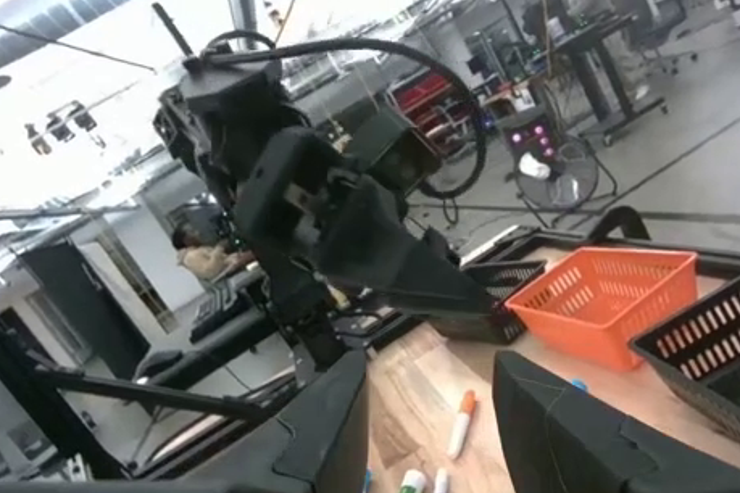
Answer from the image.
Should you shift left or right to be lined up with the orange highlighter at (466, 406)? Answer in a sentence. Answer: The side of the gripper that the orange highlighter at (466, 406) is on is the right.
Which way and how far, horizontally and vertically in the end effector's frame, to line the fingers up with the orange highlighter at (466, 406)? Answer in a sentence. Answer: The alignment correction needed for the orange highlighter at (466, 406) in the tool frame is 7.1 cm right and 23.6 cm down.
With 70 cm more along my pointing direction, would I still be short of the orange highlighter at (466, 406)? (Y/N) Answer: N
